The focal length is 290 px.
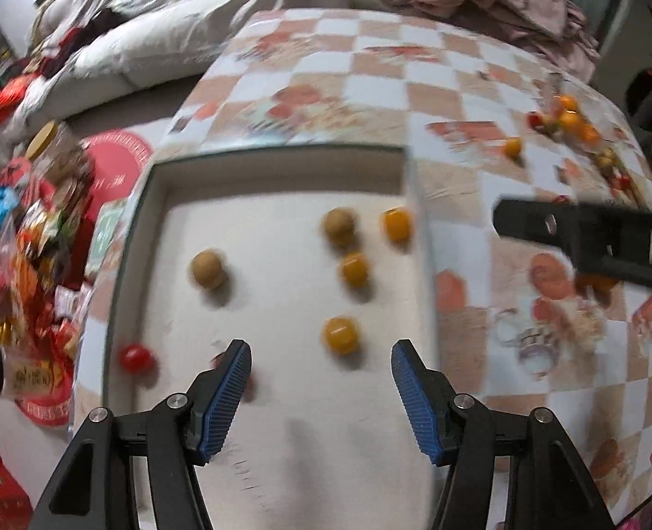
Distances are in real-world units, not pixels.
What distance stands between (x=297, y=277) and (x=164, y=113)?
54.55 inches

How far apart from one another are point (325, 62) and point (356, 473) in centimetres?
41.5

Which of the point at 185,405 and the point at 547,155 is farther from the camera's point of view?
the point at 547,155

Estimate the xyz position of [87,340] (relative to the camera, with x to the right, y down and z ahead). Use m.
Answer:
(-0.214, 0.067, 0.184)

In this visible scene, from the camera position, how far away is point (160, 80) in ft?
3.152

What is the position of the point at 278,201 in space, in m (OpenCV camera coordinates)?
(-0.037, -0.050, 0.218)

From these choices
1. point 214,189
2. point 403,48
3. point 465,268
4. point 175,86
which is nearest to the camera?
point 465,268

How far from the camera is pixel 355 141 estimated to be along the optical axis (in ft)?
0.793

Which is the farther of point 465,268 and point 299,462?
point 465,268

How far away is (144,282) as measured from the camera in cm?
19.6

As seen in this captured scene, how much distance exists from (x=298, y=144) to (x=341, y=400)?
17.9cm

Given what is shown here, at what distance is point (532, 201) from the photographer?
0.092 metres

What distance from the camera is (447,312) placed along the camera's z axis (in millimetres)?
186

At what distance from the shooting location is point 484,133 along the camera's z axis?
0.807 ft

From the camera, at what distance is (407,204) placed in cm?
20.3

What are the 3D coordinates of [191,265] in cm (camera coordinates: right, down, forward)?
(-9.0, 0.0, 17.6)

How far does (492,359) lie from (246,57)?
0.446m

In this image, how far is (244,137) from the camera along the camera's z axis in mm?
250

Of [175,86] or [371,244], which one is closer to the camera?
[371,244]

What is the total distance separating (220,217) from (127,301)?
0.326 ft

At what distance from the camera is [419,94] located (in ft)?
0.876

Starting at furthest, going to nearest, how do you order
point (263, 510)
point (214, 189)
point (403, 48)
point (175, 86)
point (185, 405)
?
point (175, 86), point (403, 48), point (214, 189), point (263, 510), point (185, 405)

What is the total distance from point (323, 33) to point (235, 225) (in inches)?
13.67
